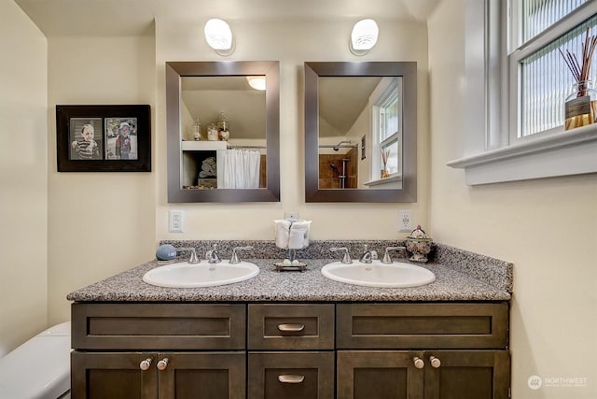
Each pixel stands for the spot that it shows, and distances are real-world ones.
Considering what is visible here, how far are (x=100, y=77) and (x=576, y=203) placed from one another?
2194 mm

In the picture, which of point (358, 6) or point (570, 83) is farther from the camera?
point (358, 6)

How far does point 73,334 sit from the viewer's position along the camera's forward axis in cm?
91

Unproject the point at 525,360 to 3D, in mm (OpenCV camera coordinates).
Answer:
(731, 516, 839)

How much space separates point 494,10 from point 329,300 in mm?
1309

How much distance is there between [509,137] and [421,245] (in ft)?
1.97

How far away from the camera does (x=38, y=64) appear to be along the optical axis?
147 cm

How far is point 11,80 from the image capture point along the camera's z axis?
1352 mm

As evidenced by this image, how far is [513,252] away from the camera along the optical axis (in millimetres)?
886

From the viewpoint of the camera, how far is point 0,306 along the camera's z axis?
1312mm

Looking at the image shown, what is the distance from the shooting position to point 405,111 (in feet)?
4.72

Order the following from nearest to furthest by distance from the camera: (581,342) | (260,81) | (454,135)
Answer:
(581,342)
(454,135)
(260,81)

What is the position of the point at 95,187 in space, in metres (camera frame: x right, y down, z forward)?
(-1.19, -0.07, 1.53)

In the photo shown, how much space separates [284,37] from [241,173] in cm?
80

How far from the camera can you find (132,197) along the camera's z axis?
5.04 ft

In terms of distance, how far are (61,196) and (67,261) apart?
38 centimetres

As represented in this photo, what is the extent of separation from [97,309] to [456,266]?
143 centimetres

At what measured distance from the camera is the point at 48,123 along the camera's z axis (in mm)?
1523

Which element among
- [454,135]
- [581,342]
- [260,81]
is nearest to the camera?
[581,342]

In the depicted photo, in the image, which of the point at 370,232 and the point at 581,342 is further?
the point at 370,232

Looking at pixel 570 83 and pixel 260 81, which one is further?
pixel 260 81

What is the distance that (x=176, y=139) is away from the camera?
144cm

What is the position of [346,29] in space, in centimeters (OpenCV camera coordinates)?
(27, -95, 146)
